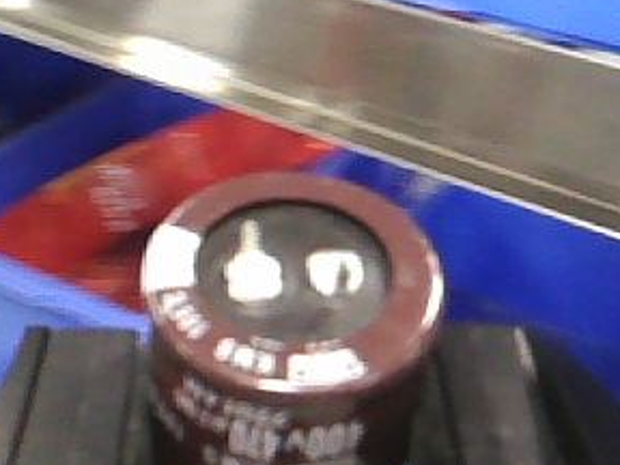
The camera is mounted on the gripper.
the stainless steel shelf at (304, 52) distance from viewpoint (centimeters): 66.7
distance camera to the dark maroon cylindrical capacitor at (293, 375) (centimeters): 10.0
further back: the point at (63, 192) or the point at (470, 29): point at (63, 192)
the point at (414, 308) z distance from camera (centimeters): 10.8
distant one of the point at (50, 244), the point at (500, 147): point at (50, 244)
